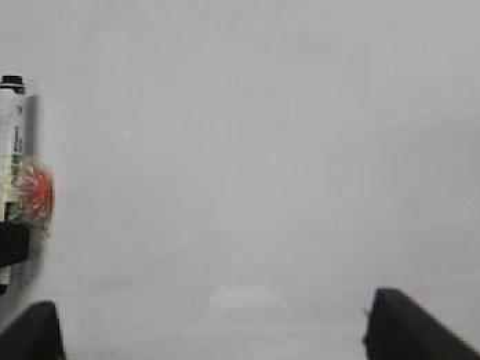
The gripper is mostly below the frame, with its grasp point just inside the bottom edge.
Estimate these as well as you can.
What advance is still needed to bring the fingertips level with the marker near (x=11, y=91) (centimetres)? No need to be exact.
33 cm.
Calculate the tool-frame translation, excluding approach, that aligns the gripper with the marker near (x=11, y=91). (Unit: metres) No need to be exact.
0.13 m to the left; 0.04 m down.
